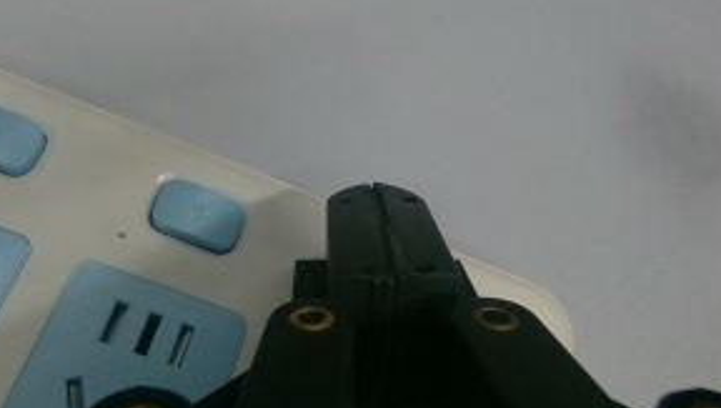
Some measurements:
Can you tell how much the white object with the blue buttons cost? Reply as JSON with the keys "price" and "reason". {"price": null, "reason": "I can't tell the price from the photo."}
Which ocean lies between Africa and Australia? The Indian Ocean lies between Africa and Australia.
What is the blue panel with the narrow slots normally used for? It is normally used for plugging in electrical devices to power them.
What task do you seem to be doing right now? I seem to be working with a power strip, possibly to press one of its buttons, with my gripper closed above it.
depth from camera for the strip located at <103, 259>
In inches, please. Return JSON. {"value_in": 3.9}
